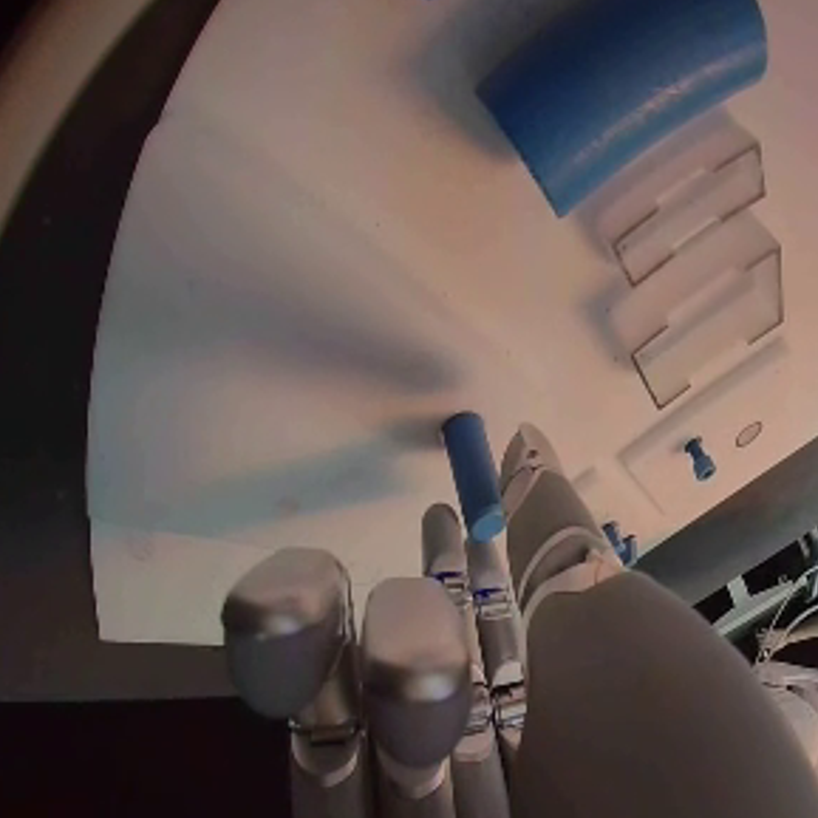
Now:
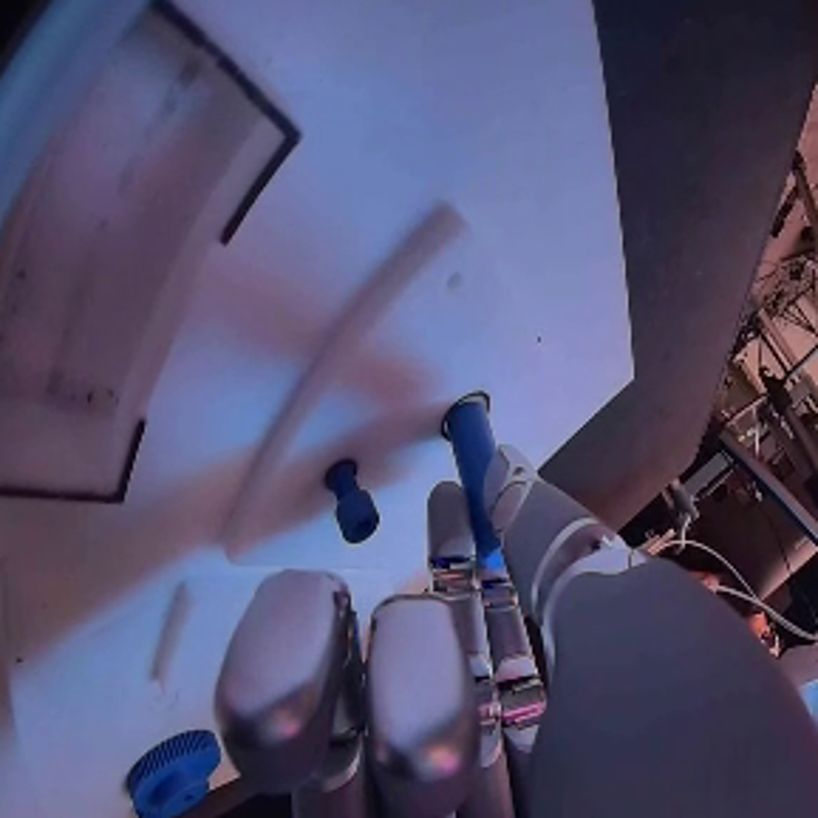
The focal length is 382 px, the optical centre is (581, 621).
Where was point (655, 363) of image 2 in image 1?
out of view
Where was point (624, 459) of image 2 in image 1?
[798, 492]
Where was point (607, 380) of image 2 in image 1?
[809, 431]
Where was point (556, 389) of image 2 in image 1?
[785, 430]
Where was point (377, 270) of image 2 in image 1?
[752, 355]
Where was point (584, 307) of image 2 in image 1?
[813, 387]
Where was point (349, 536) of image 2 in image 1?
[700, 476]
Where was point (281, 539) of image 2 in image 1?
[646, 466]
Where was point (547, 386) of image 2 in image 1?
[782, 427]
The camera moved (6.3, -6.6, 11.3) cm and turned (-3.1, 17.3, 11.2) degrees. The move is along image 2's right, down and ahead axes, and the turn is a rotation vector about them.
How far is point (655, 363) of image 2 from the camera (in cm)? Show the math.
Match in image 1: out of view, so can't triangulate
Depth ~ 23.4 cm
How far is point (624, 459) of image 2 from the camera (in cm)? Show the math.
Match in image 1: (798, 492)
Lens distortion: too large to triangulate
Depth ~ 36.2 cm
